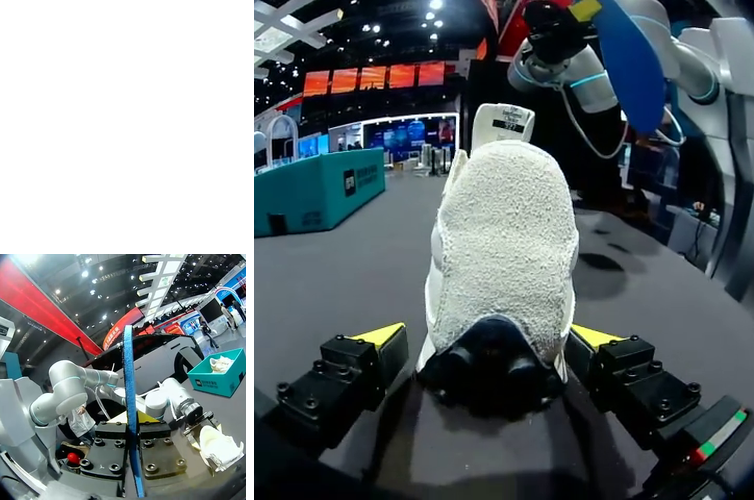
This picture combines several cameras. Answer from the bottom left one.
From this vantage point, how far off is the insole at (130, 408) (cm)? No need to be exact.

9

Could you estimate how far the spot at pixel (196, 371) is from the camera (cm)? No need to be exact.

68

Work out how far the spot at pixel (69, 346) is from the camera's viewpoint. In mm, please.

5851

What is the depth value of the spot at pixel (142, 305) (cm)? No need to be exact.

600

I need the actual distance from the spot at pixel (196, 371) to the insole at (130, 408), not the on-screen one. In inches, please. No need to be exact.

32

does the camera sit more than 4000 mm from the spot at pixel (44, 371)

yes

